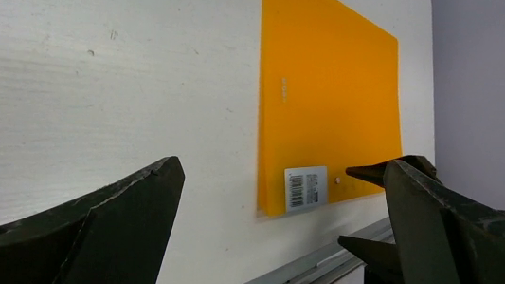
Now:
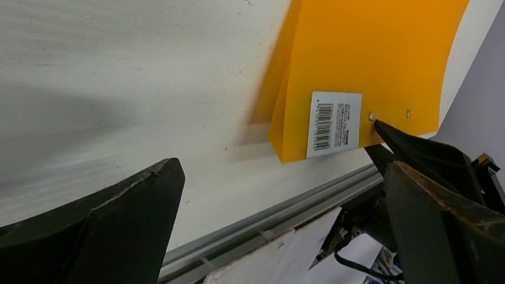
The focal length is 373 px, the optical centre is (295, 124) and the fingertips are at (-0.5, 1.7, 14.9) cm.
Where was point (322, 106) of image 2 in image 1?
[294, 177]
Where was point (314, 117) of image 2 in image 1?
[288, 185]
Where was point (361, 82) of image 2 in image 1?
[324, 157]
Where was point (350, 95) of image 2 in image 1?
[315, 168]
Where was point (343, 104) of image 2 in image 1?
[311, 174]
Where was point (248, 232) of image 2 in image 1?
out of view
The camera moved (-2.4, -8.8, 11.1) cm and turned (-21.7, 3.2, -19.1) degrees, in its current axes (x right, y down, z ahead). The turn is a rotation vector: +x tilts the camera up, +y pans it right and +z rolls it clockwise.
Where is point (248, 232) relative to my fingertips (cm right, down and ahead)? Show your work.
In image 1: out of view, so can't triangulate
Depth: about 32.2 cm
Right of the camera = (x - centre x) * depth / focal length = (248 - 295) * 32.2 / 373 = -4.1 cm
Down from the camera = (y - centre y) * depth / focal length = (232 - 124) * 32.2 / 373 = 9.3 cm
Offset = (right, down, depth) - fingertips = (-4.1, 9.3, 32.2) - (-0.5, 1.7, 14.9) = (-3.6, 7.6, 17.3) cm
Between the fingers? no
